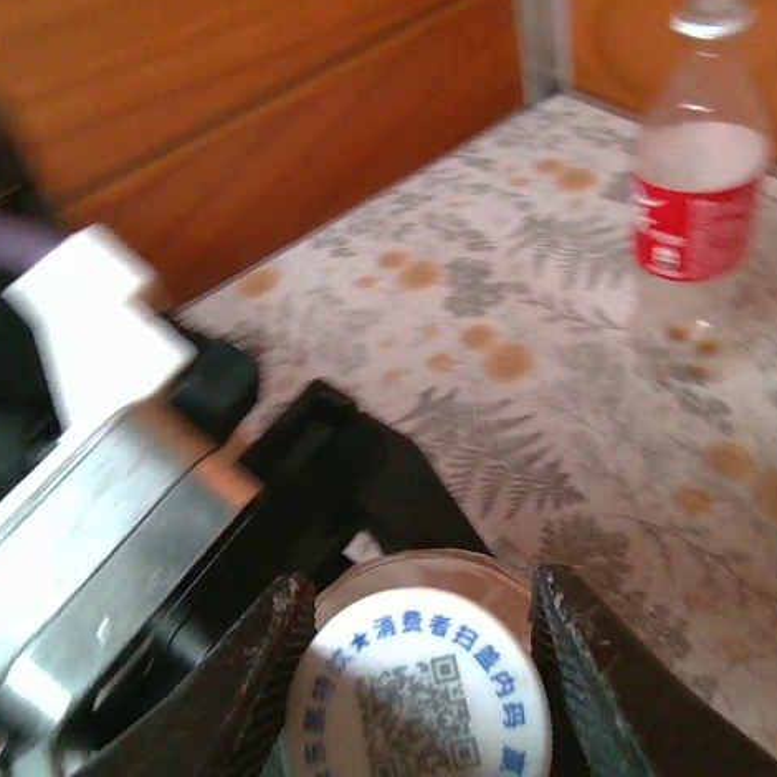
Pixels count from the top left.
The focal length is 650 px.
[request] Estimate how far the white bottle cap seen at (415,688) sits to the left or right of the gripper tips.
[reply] Left by 1 mm
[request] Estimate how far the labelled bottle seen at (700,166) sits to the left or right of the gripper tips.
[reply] Right by 151 mm
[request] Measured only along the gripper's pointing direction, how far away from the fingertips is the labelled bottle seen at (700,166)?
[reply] 283 mm
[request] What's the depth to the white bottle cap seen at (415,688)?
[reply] 74 mm
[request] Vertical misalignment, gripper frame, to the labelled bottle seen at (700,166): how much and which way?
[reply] Up by 23 mm
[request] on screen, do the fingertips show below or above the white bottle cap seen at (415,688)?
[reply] Above
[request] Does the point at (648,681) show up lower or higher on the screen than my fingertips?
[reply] Lower
